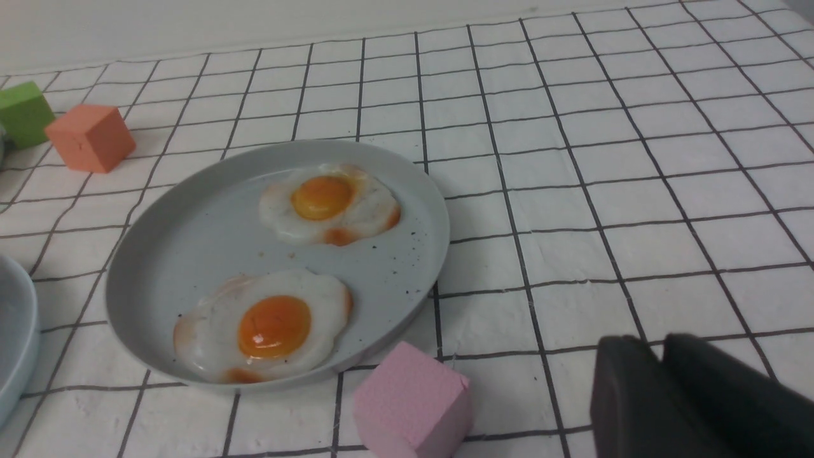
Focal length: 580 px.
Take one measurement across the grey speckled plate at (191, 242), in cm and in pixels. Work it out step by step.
Physical span ≈ 18.4 cm
Edge pixels: (105, 301), (450, 232)
Span in the image = sqrt((450 - 105)^2 + (301 - 232)^2) = 352 px
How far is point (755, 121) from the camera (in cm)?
37.9
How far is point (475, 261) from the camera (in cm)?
31.6
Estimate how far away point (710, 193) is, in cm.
33.5
